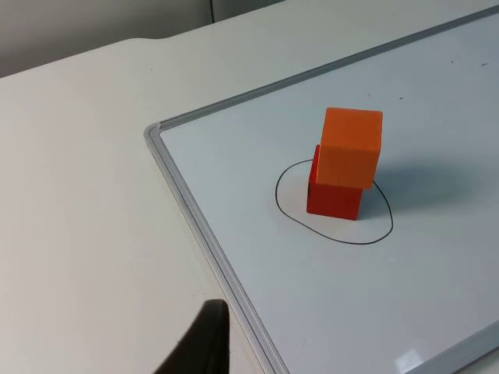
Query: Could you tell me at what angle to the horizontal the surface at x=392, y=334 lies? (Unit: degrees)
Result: 1 degree
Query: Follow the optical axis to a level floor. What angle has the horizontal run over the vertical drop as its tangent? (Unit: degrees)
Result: 43 degrees
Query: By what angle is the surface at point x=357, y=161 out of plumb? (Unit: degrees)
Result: 1 degree
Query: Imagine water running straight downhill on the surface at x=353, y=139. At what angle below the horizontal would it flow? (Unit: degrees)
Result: 4 degrees
